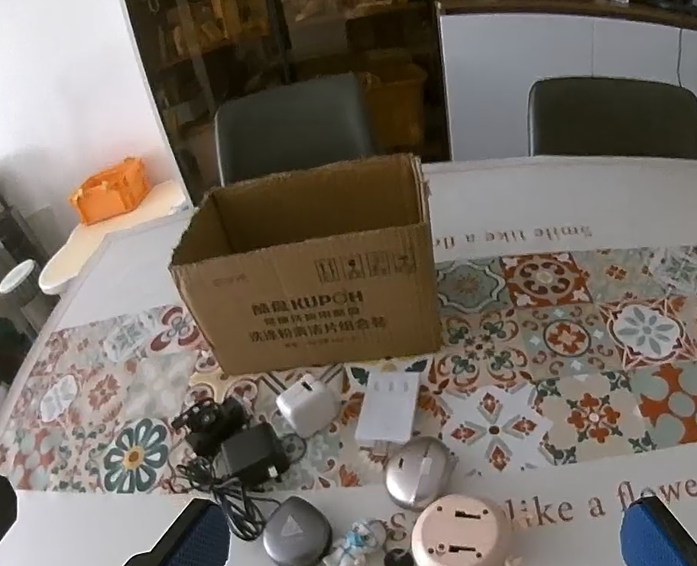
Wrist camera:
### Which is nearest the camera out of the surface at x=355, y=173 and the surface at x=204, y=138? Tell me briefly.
The surface at x=355, y=173 is nearer.

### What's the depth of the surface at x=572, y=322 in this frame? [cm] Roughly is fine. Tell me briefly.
The surface at x=572, y=322 sits about 46 centimeters away.

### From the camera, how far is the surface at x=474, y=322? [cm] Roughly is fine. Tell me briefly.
That's 48 centimeters.

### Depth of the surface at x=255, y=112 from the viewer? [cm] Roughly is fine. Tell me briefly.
The depth is 110 centimeters.

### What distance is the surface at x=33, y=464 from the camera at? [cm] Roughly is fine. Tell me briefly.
Maybe 47 centimeters.

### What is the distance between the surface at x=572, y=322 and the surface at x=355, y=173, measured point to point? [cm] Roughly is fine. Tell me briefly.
My estimate is 28 centimeters.

